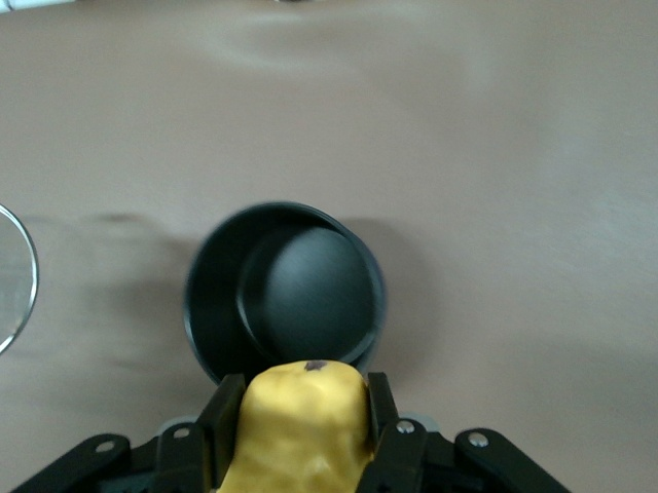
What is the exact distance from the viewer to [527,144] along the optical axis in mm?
350

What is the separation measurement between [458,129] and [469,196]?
6.3 cm

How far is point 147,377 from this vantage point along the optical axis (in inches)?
17.63

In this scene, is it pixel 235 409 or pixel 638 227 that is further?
pixel 638 227

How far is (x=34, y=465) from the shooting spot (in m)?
0.487

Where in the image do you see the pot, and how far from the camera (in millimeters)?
(308,298), 394 millimeters

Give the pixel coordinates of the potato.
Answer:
(303,431)

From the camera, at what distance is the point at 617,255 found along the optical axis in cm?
32.9

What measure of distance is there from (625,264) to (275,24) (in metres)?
0.405

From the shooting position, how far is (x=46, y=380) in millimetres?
488

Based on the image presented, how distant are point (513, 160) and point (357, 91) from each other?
0.162 meters

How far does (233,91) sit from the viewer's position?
1.408 ft

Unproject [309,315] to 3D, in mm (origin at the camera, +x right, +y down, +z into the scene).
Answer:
(-21, 67, 392)

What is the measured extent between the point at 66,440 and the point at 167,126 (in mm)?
395

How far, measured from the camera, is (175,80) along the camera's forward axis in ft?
1.475

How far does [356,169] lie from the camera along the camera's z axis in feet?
1.281

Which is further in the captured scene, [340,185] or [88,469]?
[340,185]

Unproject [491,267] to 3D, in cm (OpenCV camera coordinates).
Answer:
(14.3, 1.7, 35.5)

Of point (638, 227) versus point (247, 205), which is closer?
point (638, 227)
